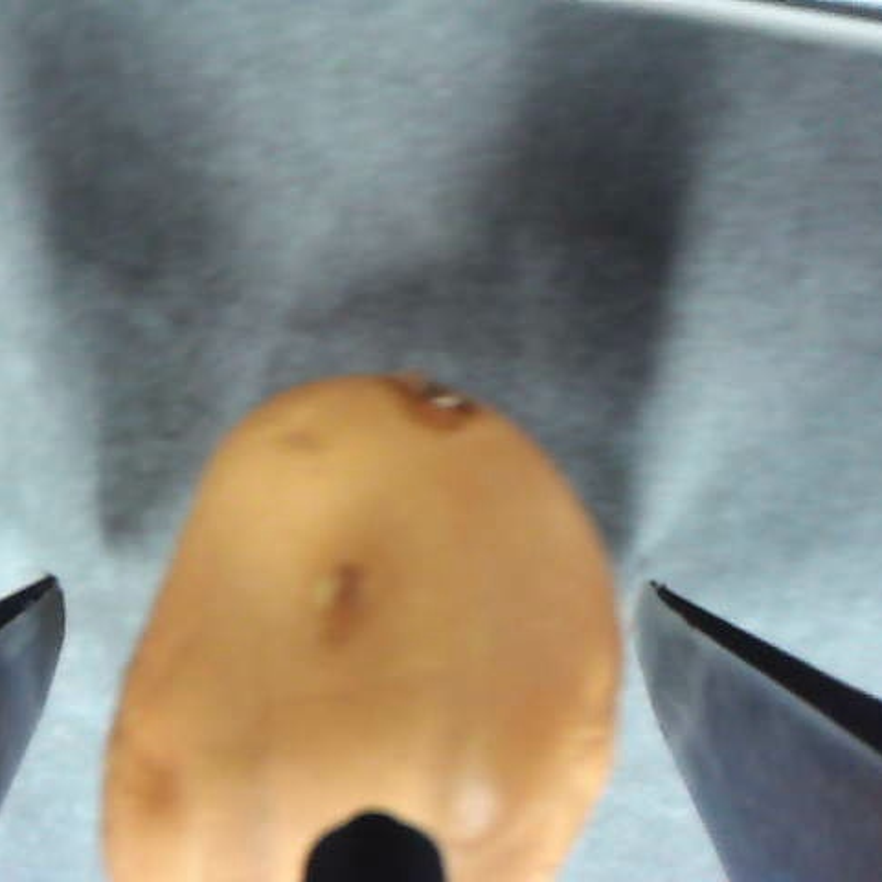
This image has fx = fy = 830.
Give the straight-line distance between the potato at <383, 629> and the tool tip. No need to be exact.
roughly 0.04 m
